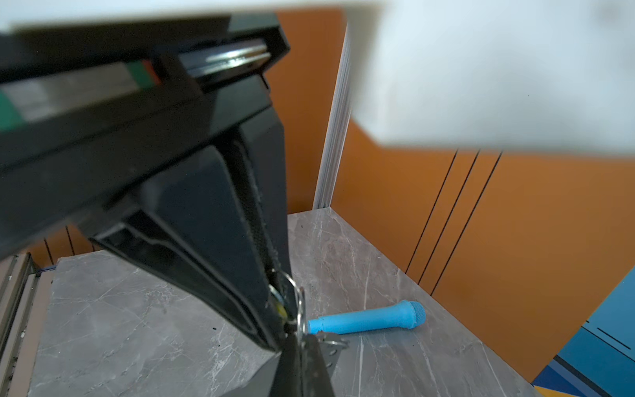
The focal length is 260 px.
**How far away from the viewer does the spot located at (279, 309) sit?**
94 mm

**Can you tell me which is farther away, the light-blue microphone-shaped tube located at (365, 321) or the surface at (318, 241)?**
The surface at (318, 241)

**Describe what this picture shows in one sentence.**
A black gripper with a metal ring at its tip reaches over a grey marble-patterned surface where a light-blue tube with a wider end lies, with orange panels behind.

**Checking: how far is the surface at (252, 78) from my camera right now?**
76 mm

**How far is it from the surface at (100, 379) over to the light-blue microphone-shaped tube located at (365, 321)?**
417 mm

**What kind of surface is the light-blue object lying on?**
A grey marble-patterned surface

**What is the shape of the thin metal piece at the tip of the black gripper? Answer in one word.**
Ring

